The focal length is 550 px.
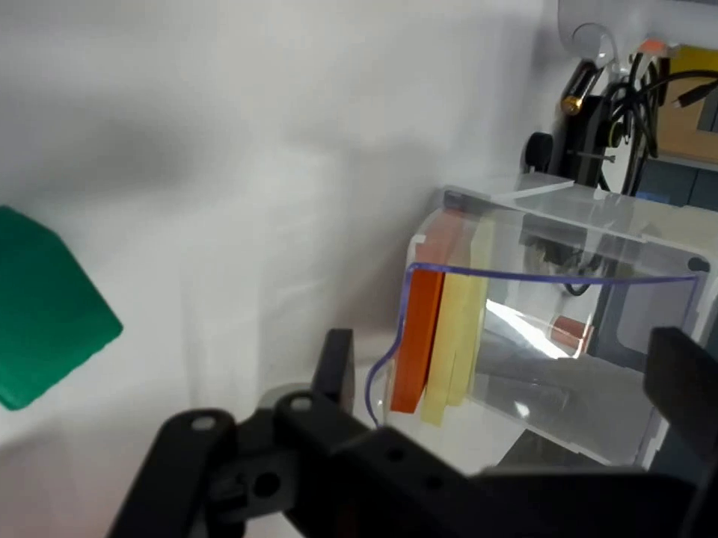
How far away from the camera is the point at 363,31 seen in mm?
217

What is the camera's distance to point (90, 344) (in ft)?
0.460

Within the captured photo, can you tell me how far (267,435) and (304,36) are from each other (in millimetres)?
142

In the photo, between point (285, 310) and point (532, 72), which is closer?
point (285, 310)

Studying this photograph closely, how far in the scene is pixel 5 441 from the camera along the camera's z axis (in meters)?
0.163

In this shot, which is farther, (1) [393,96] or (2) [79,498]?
(1) [393,96]

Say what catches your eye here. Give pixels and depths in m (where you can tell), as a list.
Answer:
- white container (666, 217)
- table (232, 149): 0.189 m
- green block (16, 314): 0.127 m
- orange slab (420, 336): 0.234 m

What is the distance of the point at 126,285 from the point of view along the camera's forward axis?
0.176 m

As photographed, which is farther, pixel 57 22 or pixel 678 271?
pixel 678 271

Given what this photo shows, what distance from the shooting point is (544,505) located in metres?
0.085

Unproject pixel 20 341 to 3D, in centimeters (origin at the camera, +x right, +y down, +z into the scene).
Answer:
(-7.5, 1.6, 12.8)

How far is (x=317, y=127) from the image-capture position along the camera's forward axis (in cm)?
21.5

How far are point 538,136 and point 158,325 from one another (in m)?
0.285

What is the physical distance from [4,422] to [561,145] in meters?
0.389

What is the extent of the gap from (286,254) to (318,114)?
0.057 meters

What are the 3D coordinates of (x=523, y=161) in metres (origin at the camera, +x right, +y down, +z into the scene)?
(0.114, -0.075, 0.374)

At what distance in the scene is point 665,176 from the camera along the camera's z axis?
306.8cm

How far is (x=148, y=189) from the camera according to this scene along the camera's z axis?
170mm
